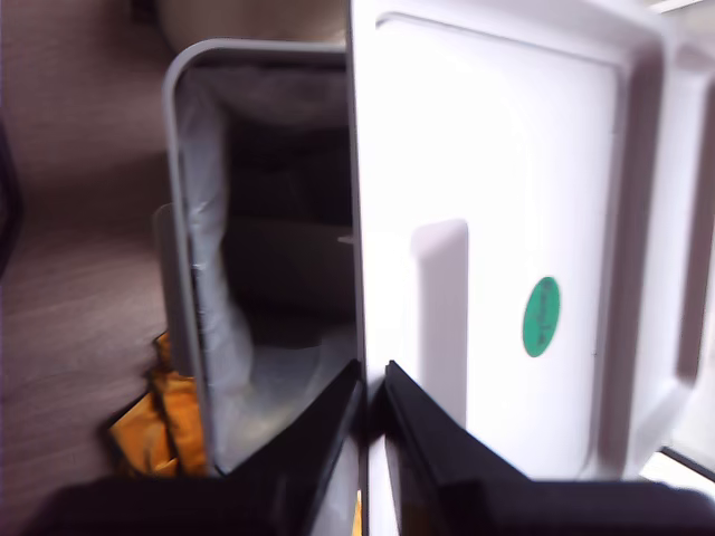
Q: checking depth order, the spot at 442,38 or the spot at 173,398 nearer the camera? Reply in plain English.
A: Closer: the spot at 442,38
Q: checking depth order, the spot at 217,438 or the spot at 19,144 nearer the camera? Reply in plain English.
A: Closer: the spot at 217,438
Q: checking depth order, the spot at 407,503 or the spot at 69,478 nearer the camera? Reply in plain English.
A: Closer: the spot at 407,503
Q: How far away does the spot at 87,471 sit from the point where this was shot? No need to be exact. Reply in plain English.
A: Depth: 90 centimetres.
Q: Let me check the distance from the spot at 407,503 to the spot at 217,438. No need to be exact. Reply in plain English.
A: Around 20 centimetres.
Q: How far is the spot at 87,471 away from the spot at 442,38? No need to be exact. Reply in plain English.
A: approx 100 centimetres
